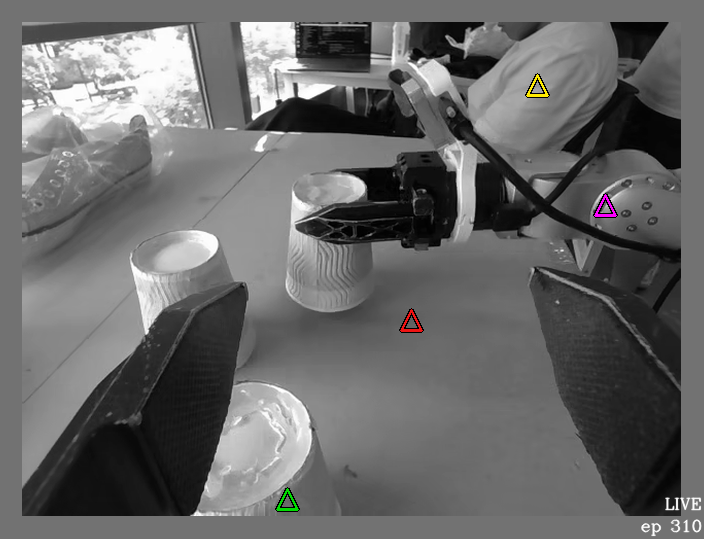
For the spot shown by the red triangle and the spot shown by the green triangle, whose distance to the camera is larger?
spot shown by the red triangle

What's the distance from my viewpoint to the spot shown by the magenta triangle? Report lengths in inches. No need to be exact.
10

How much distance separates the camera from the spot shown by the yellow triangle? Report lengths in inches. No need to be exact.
32

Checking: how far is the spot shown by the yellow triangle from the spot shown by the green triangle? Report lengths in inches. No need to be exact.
36

